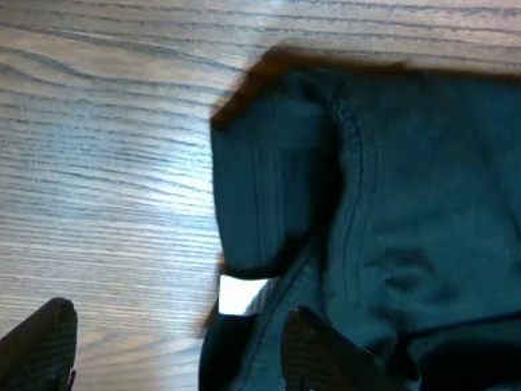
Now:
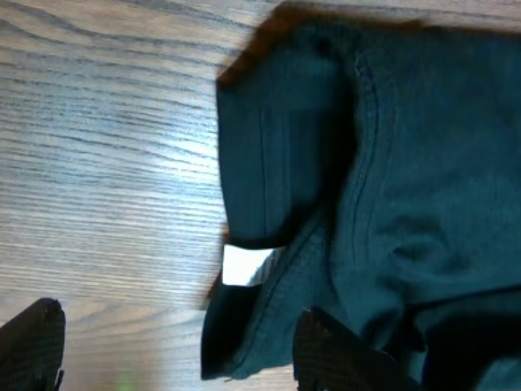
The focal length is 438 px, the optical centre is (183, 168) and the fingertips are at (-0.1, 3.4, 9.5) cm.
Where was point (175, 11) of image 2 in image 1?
[170, 56]
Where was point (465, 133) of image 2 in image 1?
[446, 172]
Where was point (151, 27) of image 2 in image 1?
[147, 71]
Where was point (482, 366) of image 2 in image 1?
out of view
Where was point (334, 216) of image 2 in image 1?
[325, 249]
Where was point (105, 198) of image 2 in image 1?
[104, 230]
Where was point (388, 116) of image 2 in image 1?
[372, 157]
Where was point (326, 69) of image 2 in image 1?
[314, 111]
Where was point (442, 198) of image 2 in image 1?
[428, 231]
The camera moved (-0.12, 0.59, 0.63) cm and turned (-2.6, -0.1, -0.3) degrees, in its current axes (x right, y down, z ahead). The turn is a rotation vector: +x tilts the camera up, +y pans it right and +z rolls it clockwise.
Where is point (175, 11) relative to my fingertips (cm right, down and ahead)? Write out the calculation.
Match in image 1: (170, 56)
Lens distortion: small
With the camera's turn undone = (170, 56) rotated by (2.6, 0.1, 0.3) degrees = (171, 35)
Parallax in y = 35 - 11 = 24 px
Pixels from centre = 35 - 168 = -133 px
Depth = (focal length * move down - pixels from centre * move ahead) / parallax = (438 * 0.59 - (-133) * 0.63) / 24 = (258.42 - (-83.79)) / 24 = 342.21 / 24 = 14.3 cm
Right of the camera = (x - centre x) * depth / focal length = (175 - 183) * 14.3 / 438 = -0.3 cm
Down from the camera = (y - centre y) * depth / focal length = (11 - 168) * 14.3 / 438 = -5.1 cm
Offset = (right, down, depth) - fingertips = (-0.3, -5.1, 14.3) - (-0.1, 3.4, 9.5) = (-0.2, -8.5, 4.8) cm
Would closing now pinch that exact spot? no
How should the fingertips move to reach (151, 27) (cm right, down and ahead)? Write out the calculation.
Match in image 1: (147, 71)
Lens distortion: small
With the camera's turn undone = (147, 71) rotated by (2.6, 0.1, 0.3) degrees = (148, 50)
Parallax in y = 50 - 27 = 23 px
Pixels from centre = 50 - 168 = -118 px
Depth = (focal length * move down - pixels from centre * move ahead) / parallax = (438 * 0.59 - (-118) * 0.63) / 23 = (258.42 - (-74.34)) / 23 = 332.76 / 23 = 14.5 cm
Right of the camera = (x - centre x) * depth / focal length = (151 - 183) * 14.5 / 438 = -1.1 cm
Down from the camera = (y - centre y) * depth / focal length = (27 - 168) * 14.5 / 438 = -4.7 cm
Offset = (right, down, depth) - fingertips = (-1.1, -4.7, 14.5) - (-0.1, 3.4, 9.5) = (-1.0, -8.1, 5.0) cm
Would closing now pinch that exact spot? no
